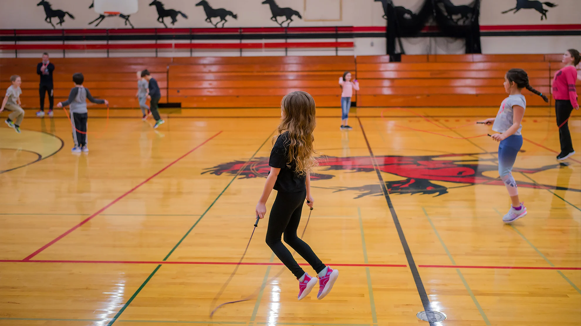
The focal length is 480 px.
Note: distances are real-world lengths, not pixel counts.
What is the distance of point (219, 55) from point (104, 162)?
33.7 feet

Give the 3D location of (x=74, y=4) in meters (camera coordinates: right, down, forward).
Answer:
(-7.40, -5.42, 16.56)

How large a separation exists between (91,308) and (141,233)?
51.5 inches

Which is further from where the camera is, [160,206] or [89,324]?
[160,206]

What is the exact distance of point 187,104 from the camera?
1519cm

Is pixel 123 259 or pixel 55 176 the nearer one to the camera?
pixel 123 259

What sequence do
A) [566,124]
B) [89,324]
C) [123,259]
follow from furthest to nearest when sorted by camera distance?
[566,124]
[123,259]
[89,324]

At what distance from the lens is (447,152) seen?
7520mm

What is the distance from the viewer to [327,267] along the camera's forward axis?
9.29 feet

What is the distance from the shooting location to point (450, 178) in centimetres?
590

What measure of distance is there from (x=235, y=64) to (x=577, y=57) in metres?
11.3

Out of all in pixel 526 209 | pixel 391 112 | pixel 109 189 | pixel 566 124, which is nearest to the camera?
pixel 526 209

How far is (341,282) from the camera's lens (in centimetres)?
315

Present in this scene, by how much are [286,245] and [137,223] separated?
4.66ft

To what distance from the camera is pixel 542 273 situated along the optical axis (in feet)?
10.6

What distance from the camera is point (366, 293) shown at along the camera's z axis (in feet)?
9.77

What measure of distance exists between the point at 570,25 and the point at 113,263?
1708cm

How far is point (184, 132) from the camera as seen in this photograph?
10008 mm

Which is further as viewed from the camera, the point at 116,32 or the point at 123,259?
the point at 116,32

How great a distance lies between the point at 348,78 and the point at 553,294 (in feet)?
24.5

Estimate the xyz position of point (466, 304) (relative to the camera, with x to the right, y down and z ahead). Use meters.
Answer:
(1.03, 0.83, 2.83)

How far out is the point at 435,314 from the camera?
107 inches

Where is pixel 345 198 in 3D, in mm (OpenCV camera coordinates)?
(583, 378, 5113)
